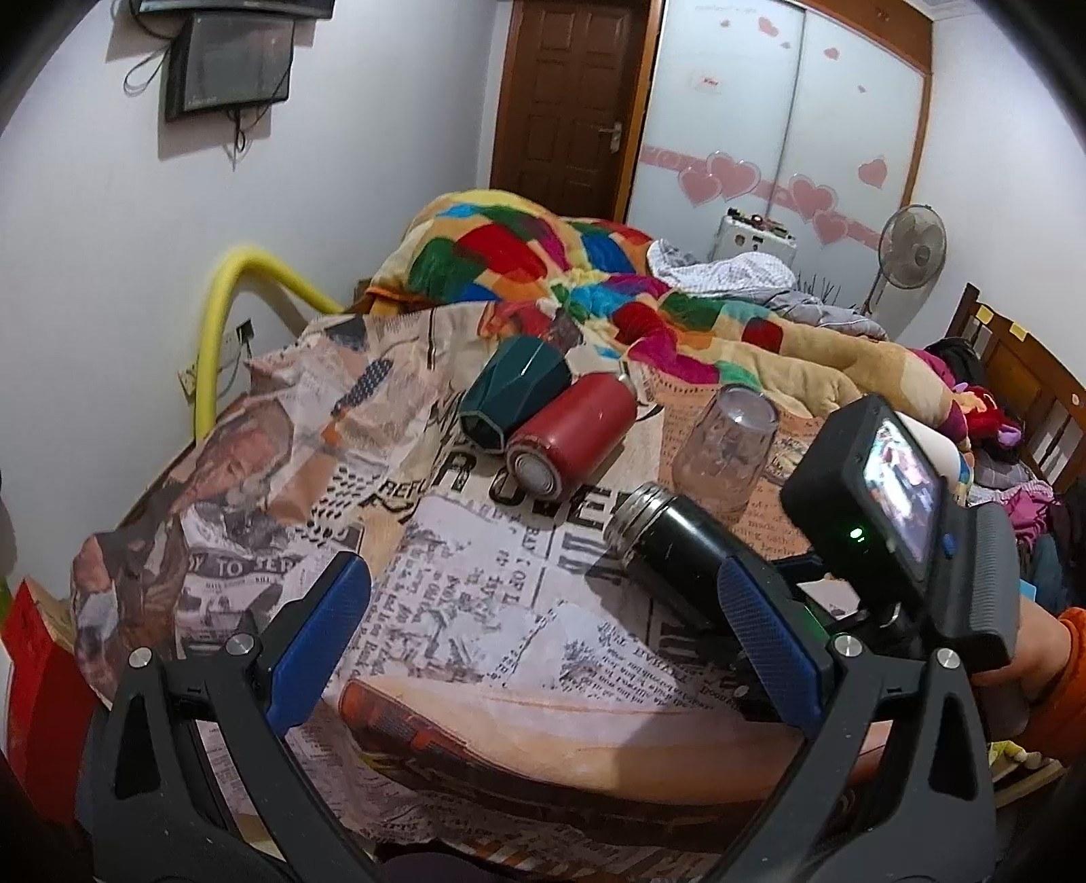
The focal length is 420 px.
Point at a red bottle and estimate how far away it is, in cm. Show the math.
Position in the image: (571, 437)
Edge pixels: (547, 404), (603, 461)
Span in the image = √((603 − 547)² + (461 − 404)²) = 80 px
Real span ≈ 5.7 cm
Distance = focal length × real span / span in the image = 420 × 5.7 / 80 = 29.9 cm
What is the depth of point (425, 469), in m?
0.44
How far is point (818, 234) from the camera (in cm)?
162.3
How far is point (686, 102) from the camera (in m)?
1.44
